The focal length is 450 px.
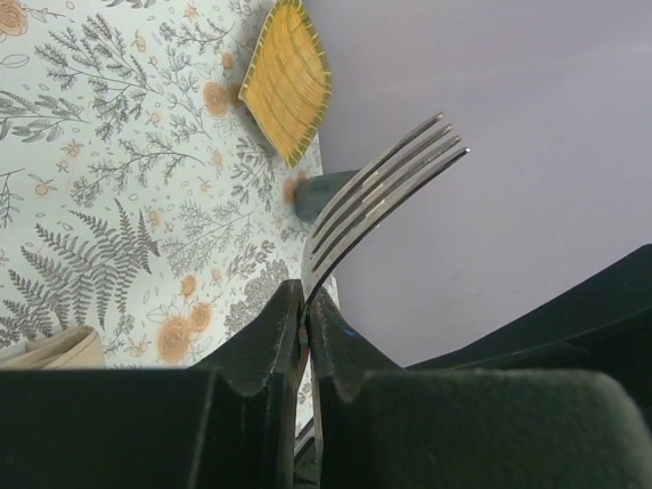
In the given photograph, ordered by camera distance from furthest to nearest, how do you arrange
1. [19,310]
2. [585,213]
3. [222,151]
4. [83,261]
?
[585,213], [222,151], [83,261], [19,310]

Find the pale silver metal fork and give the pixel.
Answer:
(380, 190)

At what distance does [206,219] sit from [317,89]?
0.298 meters

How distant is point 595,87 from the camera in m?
0.591

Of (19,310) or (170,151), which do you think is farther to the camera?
(170,151)

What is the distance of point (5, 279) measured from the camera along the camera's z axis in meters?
0.297

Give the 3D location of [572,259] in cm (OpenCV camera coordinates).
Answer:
(35.2, 2.1, 64.9)

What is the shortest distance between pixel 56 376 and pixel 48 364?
320 millimetres

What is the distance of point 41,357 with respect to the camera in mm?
306

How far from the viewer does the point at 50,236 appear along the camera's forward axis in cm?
32.5

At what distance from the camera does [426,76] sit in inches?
26.51

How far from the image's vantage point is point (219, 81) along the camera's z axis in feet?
1.648

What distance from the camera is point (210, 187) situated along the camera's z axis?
19.14 inches

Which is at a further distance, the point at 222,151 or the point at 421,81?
the point at 421,81

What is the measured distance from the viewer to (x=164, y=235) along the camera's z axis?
0.426 metres

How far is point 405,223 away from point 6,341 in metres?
0.576

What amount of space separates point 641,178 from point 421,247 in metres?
0.309

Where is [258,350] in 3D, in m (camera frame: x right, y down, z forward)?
(-0.013, 0.021, 0.088)
